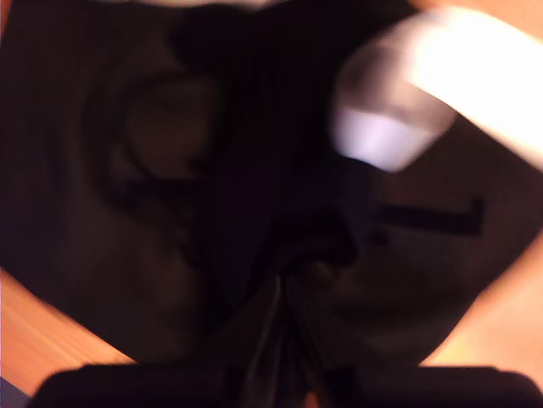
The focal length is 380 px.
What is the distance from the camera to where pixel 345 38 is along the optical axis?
0.204 meters

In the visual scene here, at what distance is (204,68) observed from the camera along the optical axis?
22.0 centimetres

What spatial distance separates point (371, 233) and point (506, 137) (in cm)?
8.7

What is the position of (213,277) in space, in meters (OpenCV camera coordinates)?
(-0.038, 0.044, 0.231)

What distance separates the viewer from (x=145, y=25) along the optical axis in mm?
218

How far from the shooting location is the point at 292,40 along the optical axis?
21.0 cm

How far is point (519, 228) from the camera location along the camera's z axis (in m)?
0.215

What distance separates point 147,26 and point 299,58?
88 millimetres

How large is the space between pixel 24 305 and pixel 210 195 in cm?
16.4

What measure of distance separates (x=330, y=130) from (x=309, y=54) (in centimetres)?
4.3

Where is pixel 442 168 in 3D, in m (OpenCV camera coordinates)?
(0.088, -0.019, 0.206)

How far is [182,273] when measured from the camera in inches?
9.25

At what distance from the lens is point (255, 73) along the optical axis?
8.45 inches

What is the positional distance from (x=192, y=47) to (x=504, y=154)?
18.1 cm

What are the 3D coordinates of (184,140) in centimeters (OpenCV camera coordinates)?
(-5.4, -3.7, 22.6)

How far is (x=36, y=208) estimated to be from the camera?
0.248 m

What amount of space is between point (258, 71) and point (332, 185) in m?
0.075

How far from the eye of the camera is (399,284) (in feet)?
0.729
